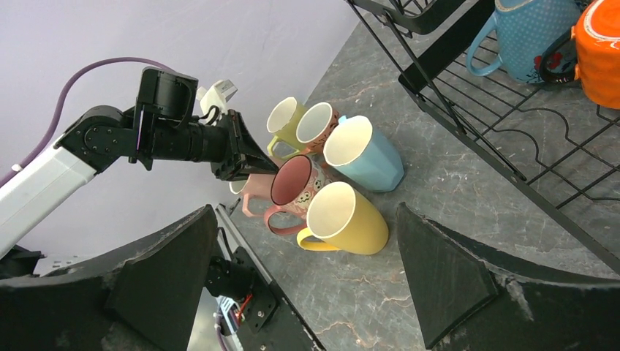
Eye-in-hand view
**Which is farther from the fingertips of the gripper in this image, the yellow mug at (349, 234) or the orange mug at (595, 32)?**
orange mug

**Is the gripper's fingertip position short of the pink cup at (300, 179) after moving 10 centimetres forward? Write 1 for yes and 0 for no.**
1

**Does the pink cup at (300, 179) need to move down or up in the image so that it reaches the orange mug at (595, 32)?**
up

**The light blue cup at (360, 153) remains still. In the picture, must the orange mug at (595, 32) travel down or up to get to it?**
down

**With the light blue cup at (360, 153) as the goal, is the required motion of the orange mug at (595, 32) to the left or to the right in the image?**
left

